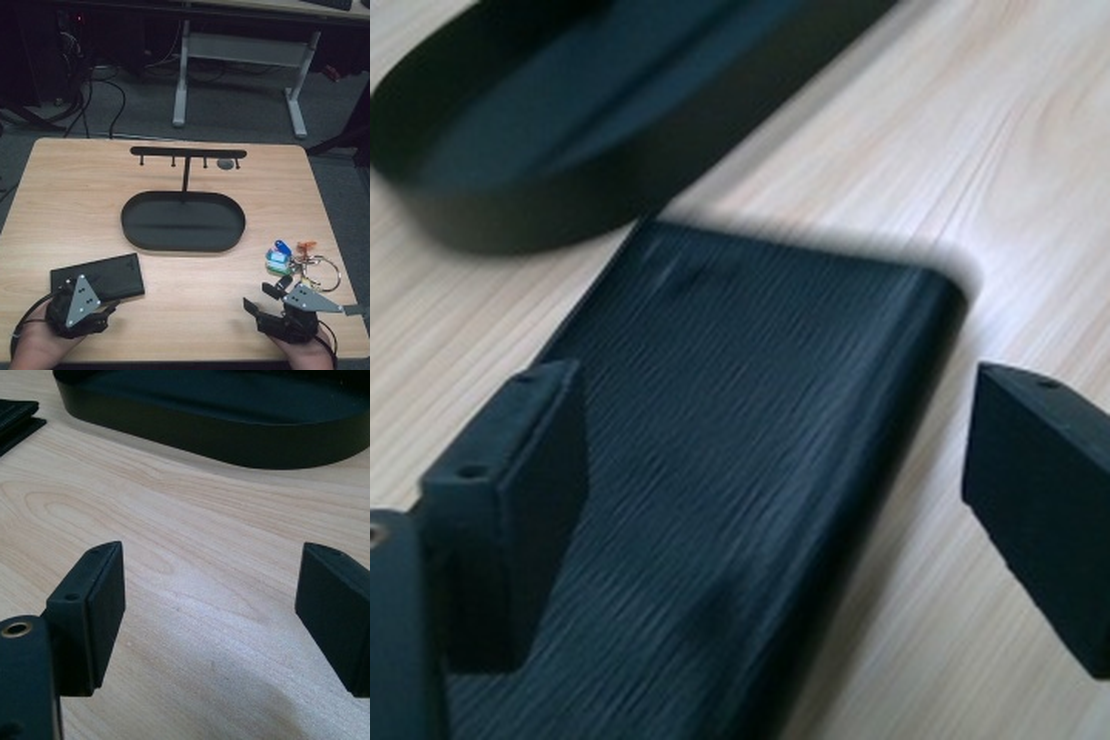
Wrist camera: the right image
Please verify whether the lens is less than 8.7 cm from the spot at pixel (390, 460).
No
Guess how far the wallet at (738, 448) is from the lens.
14.0 cm
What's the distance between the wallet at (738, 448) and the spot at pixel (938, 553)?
4.6 cm
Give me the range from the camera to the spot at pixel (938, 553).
13.7 cm
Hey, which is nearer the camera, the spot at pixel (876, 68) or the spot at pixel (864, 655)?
The spot at pixel (864, 655)
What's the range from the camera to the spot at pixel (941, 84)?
22.6 cm
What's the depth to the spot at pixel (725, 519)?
13.1 cm
